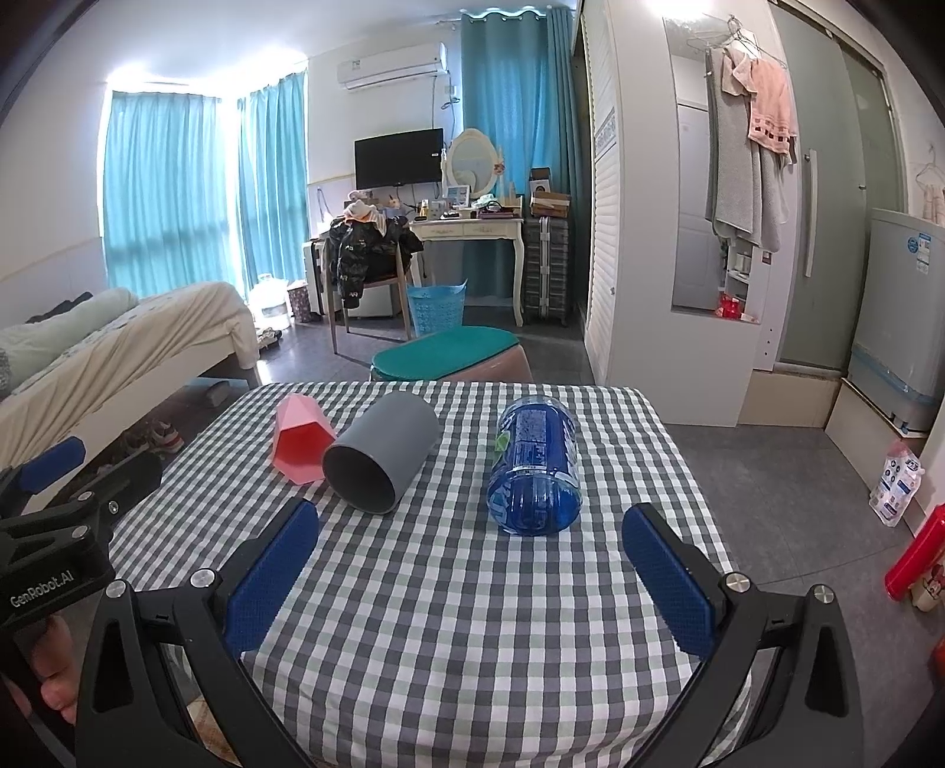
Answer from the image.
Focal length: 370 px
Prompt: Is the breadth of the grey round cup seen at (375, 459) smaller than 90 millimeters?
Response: yes

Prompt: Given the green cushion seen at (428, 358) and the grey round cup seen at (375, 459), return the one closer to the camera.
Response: The grey round cup is the nearer one.

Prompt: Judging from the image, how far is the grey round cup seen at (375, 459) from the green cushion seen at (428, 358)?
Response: They're about 0.460 meters apart.

